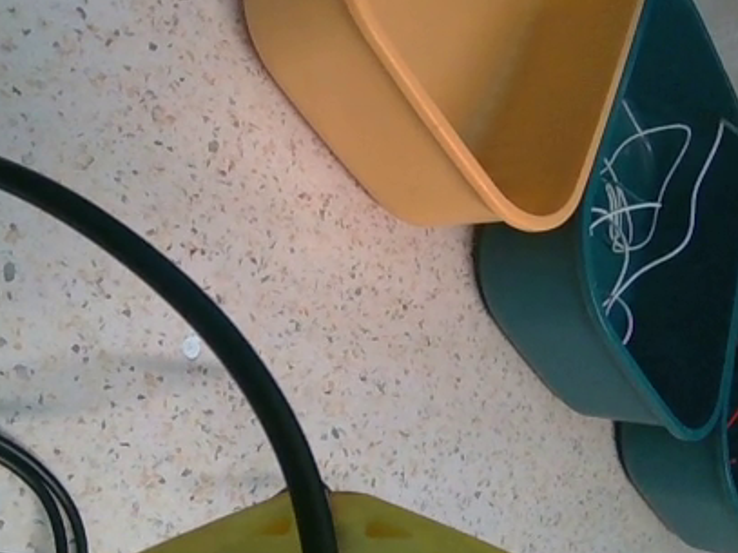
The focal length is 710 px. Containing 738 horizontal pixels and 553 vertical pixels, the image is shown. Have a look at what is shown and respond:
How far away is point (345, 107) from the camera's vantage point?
0.253m

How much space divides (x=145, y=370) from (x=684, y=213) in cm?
38.7

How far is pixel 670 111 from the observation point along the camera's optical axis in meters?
0.482

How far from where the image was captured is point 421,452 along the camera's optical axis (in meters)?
0.309

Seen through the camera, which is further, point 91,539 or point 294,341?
point 294,341

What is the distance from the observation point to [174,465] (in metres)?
0.223

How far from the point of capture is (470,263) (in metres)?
0.351

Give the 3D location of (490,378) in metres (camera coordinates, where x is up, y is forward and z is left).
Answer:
(-0.050, 0.352, -0.059)

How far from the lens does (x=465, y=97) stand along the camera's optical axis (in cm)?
35.8

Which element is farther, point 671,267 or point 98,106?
point 671,267

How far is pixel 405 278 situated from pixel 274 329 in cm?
7.7

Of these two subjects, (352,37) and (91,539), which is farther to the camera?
(352,37)

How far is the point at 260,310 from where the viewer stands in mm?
254

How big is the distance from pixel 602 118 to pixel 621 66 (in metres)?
0.038

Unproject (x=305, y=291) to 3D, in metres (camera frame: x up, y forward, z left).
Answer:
(-0.006, 0.271, 0.025)

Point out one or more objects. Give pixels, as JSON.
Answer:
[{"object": "black cable", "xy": [301, 490]}]

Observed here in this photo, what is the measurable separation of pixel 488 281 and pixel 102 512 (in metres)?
0.204

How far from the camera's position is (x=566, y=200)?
29.0 centimetres
